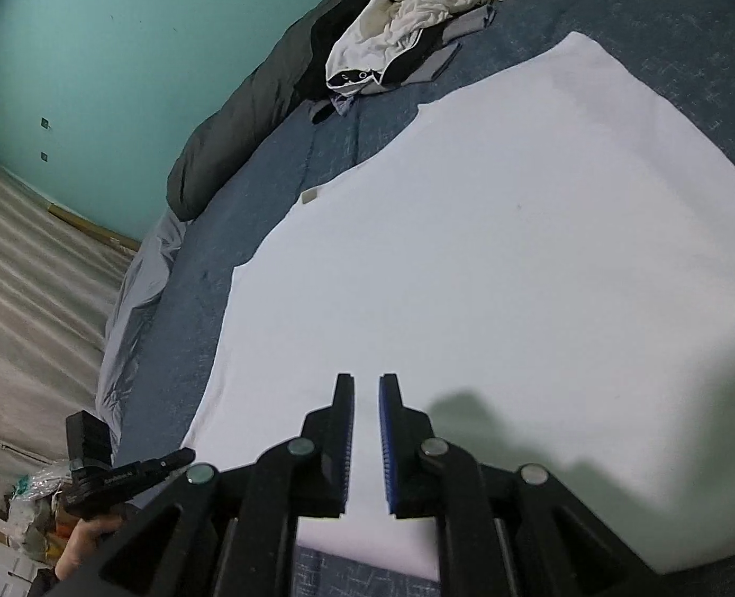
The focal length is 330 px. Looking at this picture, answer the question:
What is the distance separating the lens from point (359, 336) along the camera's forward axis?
0.658 ft

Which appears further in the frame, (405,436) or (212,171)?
(212,171)

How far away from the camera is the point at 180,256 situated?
111.7cm

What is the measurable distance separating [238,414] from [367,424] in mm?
174

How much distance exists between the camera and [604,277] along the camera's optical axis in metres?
0.102

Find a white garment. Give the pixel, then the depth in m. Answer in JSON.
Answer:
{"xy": [472, 255], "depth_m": 0.160}

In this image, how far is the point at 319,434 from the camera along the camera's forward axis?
0.296 feet

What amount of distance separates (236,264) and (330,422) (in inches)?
18.07

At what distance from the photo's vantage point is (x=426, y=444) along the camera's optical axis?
0.080m

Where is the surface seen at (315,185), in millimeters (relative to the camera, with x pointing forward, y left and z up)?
(391, 65, 142)

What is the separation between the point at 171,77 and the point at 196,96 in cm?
15.1

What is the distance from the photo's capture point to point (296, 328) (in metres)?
0.260

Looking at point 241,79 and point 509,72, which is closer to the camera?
point 509,72

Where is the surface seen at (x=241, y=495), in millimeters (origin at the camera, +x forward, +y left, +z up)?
(66, 31, -49)

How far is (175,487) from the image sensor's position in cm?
6.0

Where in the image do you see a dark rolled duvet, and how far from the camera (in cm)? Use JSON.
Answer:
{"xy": [250, 112], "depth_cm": 79.8}

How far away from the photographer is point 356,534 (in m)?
0.136

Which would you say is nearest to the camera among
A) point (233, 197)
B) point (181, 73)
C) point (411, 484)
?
point (411, 484)

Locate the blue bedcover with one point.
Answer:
(260, 160)

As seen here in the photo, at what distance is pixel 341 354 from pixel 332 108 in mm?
486
